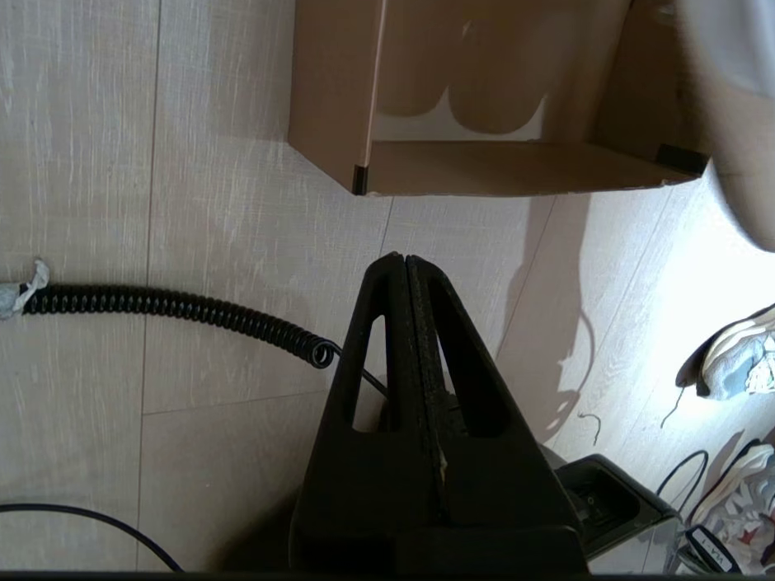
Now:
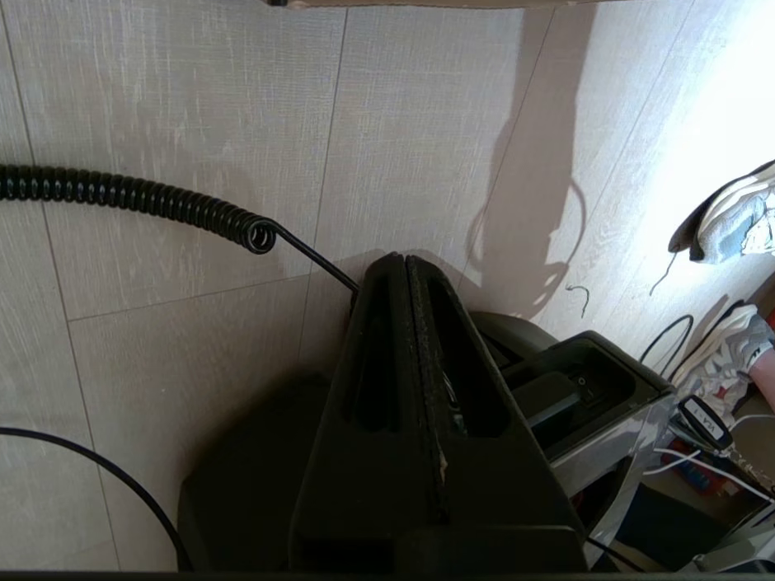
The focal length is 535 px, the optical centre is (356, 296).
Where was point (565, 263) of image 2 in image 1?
[576, 391]
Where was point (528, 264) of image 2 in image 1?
[541, 391]
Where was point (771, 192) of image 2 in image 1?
[768, 336]
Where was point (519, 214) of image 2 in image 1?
[533, 345]
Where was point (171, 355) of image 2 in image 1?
[221, 452]
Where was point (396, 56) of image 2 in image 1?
[433, 214]
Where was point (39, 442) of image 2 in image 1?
[95, 524]
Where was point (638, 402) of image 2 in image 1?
[642, 522]
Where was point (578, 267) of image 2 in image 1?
[589, 396]
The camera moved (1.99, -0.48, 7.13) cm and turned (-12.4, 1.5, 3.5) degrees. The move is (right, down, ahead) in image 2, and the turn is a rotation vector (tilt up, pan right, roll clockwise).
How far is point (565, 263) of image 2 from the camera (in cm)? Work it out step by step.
Same point in image 1: (576, 391)
Lens distortion: small
With the camera's turn undone = (576, 391) rotated by (12.4, -1.5, -3.5) degrees = (559, 261)
Disparity in x = 559 - 565 = -6 px, too small to triangulate
Estimated depth ~ 69.0 cm
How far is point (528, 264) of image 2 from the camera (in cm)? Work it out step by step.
Same point in image 1: (541, 391)
Lens distortion: small
With the camera's turn undone = (541, 391) rotated by (12.4, -1.5, -3.5) degrees = (525, 263)
Disparity in x = 525 - 528 = -3 px, too small to triangulate
Estimated depth ~ 64.7 cm
